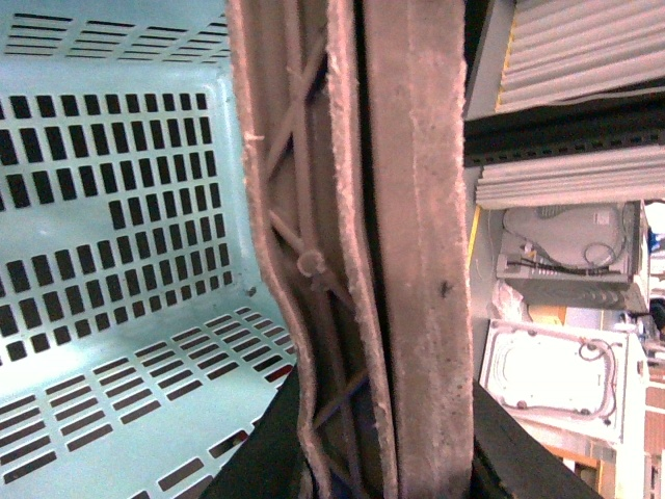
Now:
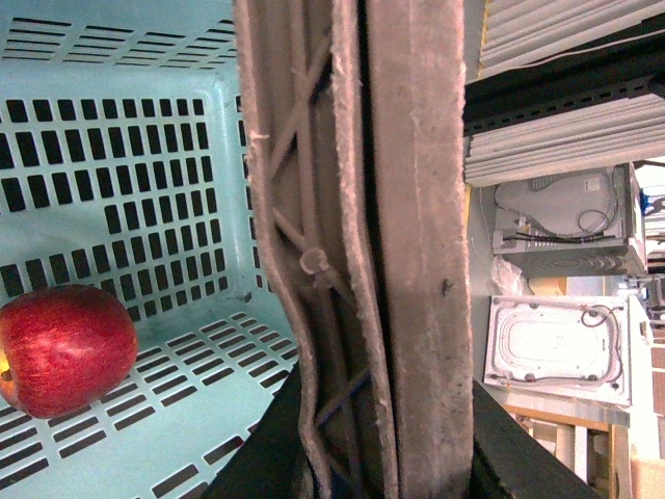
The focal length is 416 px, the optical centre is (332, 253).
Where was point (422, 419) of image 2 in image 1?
on the gripper
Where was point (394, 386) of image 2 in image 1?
on the gripper
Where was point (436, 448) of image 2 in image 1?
on the gripper
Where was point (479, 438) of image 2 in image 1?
on the gripper
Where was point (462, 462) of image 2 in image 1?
on the gripper
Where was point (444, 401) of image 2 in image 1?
on the gripper
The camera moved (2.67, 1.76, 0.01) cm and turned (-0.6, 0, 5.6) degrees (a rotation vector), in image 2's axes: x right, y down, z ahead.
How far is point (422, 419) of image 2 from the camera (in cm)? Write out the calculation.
In image 1: it moves with the camera, so can't triangulate
Depth by eye ≈ 6.5 cm
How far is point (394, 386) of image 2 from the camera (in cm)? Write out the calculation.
In image 1: it moves with the camera, so can't triangulate
Depth by eye ≈ 6.8 cm
